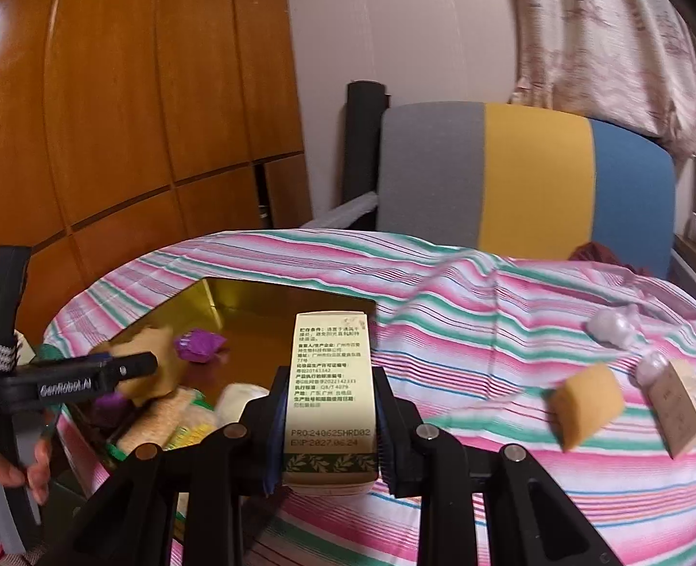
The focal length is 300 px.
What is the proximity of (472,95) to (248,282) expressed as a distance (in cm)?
113.1

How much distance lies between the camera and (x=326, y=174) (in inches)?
56.21

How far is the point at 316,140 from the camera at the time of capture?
53.74 inches

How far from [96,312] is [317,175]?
1.239 m

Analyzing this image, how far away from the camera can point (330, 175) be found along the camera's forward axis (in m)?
1.425

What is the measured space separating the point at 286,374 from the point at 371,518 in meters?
0.137

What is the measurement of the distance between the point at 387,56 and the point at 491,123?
584 mm

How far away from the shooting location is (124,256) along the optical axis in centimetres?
70.6

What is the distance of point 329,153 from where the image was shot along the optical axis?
1367 mm

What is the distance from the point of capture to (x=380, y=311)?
14.75 inches

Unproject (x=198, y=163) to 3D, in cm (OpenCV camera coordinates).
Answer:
(-51.5, -42.6, 88.3)

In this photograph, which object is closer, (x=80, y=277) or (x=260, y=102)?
(x=80, y=277)

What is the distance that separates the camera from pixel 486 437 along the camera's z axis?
0.191 meters

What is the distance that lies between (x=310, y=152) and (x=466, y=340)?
4.475ft

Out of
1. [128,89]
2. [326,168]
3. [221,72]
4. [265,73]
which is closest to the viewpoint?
[128,89]

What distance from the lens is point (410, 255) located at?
0.501 meters

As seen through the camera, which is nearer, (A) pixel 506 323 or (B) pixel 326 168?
(A) pixel 506 323

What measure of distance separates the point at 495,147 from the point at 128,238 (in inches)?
45.88

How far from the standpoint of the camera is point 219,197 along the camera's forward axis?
100.2cm

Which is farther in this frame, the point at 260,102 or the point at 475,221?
the point at 260,102

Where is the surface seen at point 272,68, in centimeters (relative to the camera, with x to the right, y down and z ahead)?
(-32.3, -97.9, 106.2)

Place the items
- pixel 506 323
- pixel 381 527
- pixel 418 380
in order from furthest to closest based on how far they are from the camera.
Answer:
1. pixel 506 323
2. pixel 418 380
3. pixel 381 527

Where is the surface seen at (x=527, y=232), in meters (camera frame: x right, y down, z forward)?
(0.562, -0.163, 0.799)
